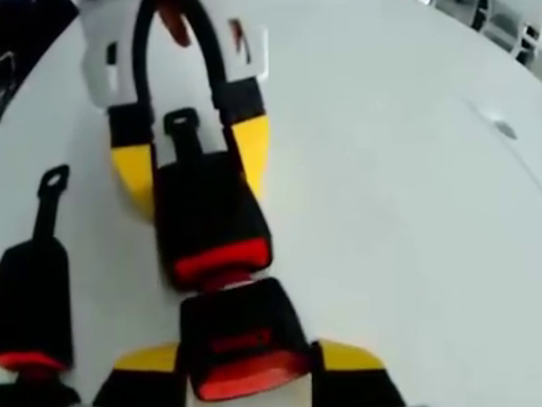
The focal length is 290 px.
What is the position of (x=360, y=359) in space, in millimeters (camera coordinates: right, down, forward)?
(33, 53, 87)

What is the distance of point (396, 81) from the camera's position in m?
0.29

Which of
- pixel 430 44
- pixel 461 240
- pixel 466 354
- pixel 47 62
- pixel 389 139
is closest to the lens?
pixel 466 354

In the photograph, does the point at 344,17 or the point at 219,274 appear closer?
the point at 219,274

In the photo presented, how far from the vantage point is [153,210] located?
0.14 m

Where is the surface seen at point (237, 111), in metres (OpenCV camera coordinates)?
(-0.017, -0.048, 0.145)

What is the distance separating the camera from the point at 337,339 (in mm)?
128

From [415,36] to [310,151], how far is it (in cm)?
44.8

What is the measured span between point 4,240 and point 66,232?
0.07 meters

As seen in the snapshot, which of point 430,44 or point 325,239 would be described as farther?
point 430,44

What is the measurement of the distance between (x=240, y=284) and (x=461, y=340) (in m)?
0.13

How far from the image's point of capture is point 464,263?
156 mm

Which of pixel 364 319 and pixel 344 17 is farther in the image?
pixel 344 17

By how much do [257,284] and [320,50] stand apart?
318 millimetres

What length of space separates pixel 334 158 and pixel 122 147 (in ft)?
0.46

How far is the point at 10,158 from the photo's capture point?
201mm

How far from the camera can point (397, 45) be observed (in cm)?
37.9

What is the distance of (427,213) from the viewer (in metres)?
0.18

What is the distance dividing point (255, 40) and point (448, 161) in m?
0.18

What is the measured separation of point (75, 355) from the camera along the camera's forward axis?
0.361ft

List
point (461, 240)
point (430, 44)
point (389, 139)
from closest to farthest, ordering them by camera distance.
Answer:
1. point (461, 240)
2. point (389, 139)
3. point (430, 44)

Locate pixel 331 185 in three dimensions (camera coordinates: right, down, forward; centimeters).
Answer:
(4.0, -1.2, 18.8)

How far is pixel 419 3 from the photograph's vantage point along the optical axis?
0.76 m
